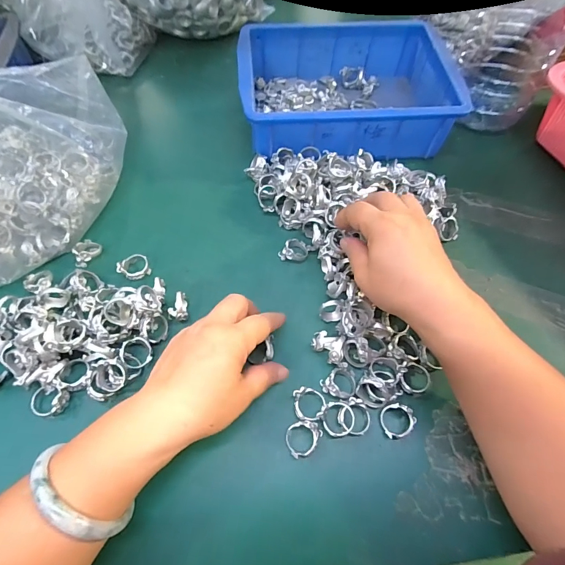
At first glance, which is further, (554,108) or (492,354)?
(554,108)

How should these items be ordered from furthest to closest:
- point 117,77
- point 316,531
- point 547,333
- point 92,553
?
point 117,77 → point 547,333 → point 316,531 → point 92,553

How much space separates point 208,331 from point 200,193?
0.212 m

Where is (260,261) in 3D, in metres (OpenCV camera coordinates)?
(-0.022, -0.021, 0.361)

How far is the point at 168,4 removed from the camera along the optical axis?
45.8 cm

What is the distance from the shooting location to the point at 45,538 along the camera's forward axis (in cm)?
19.3

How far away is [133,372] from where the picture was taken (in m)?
0.292

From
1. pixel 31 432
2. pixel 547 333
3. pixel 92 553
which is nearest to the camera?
pixel 92 553

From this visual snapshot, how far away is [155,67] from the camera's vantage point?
1.672 feet

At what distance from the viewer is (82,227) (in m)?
0.361

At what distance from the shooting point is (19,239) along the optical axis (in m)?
0.333

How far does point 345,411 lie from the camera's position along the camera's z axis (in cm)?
28.0

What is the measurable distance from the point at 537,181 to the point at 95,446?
517 mm

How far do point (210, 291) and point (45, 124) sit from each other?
0.250 meters

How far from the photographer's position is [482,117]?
1.487ft

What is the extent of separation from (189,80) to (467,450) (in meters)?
0.557

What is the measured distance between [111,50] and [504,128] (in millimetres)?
519

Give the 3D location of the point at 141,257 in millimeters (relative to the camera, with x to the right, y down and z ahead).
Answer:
(-139, -25, 348)

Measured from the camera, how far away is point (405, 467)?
0.896ft

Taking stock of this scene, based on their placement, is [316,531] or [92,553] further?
[316,531]

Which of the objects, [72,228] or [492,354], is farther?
[72,228]

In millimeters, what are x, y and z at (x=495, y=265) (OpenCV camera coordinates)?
(218, -18, 360)

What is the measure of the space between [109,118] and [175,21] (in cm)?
20.0
